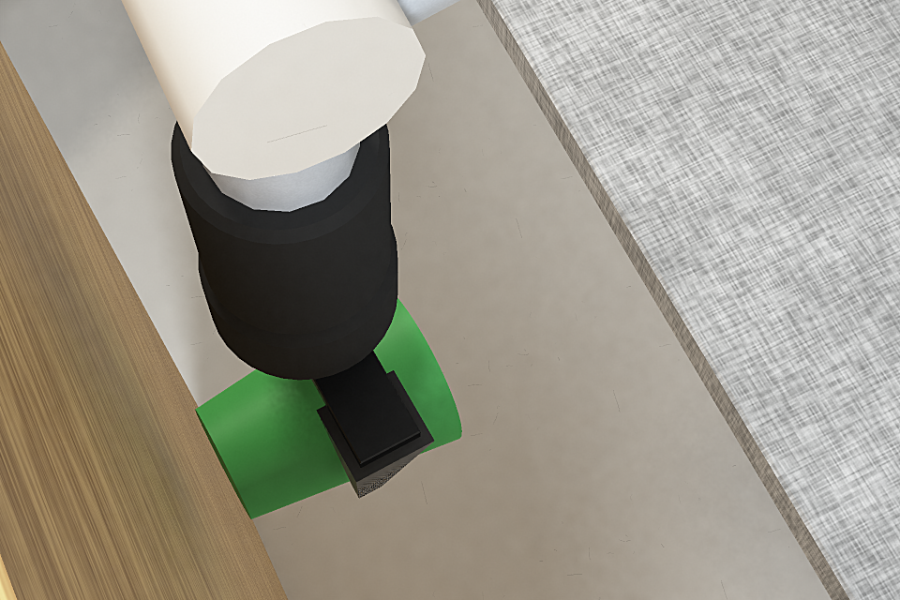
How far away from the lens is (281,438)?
60.8cm

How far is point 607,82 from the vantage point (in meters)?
0.831

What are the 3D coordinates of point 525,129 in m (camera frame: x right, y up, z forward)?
(0.089, 0.201, 1.706)

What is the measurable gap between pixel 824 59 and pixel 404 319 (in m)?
0.351

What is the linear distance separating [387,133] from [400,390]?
0.404ft

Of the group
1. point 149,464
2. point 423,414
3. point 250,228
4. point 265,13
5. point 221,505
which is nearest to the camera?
point 265,13

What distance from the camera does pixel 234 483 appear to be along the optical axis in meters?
0.606

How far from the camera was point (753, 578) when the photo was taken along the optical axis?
1497 mm

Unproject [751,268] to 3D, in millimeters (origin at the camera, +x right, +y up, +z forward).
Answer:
(164, 17, 785)

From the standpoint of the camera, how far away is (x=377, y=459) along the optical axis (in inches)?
19.84

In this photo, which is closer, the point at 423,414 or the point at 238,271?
the point at 238,271

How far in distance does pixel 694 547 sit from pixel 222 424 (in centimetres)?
98.8

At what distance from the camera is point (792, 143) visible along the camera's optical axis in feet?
2.671

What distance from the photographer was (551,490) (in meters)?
1.536

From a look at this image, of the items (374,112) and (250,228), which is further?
(250,228)

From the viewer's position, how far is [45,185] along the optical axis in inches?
25.51

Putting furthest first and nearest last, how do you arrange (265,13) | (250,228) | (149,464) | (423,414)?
(423,414)
(149,464)
(250,228)
(265,13)

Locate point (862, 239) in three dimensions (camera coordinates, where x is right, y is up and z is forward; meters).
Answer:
(0.225, 0.033, 0.791)

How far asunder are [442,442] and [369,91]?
1.030 ft

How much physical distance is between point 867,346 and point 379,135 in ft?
1.411

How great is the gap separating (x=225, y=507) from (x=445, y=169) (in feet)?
2.519

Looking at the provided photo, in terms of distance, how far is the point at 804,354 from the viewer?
76.5 centimetres
